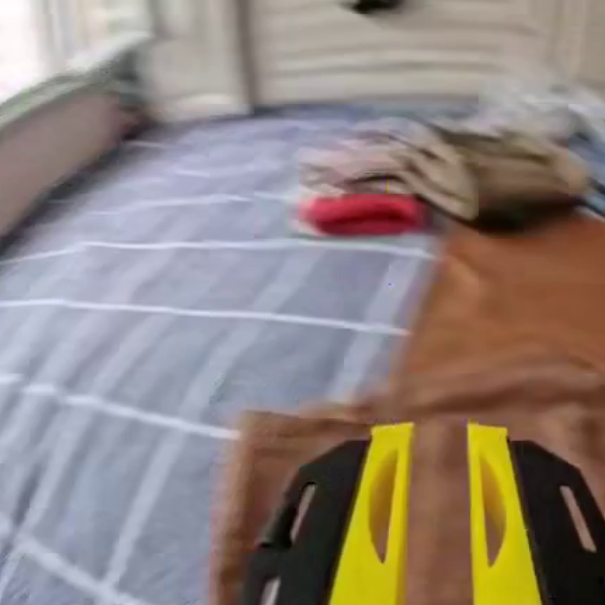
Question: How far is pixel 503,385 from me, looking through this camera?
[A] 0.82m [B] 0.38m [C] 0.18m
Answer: [A]

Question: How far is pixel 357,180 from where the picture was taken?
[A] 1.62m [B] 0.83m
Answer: [A]

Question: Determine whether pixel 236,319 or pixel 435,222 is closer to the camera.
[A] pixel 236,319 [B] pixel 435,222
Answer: [A]

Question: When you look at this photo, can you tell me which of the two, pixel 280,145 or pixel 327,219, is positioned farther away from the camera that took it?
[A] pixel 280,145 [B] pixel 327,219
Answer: [A]

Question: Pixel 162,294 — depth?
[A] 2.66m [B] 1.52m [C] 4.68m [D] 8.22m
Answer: [B]

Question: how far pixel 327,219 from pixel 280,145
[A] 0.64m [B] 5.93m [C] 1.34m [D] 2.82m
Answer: [C]

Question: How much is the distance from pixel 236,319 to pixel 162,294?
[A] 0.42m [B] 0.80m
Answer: [A]

